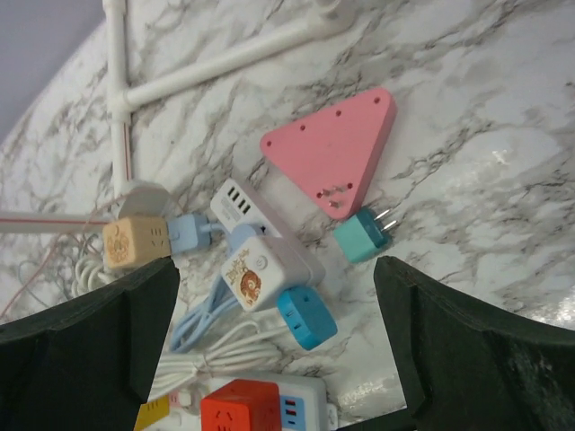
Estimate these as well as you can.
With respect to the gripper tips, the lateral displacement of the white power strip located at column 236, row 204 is 5.5 cm left.
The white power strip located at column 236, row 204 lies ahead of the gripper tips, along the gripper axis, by 19.8 cm.
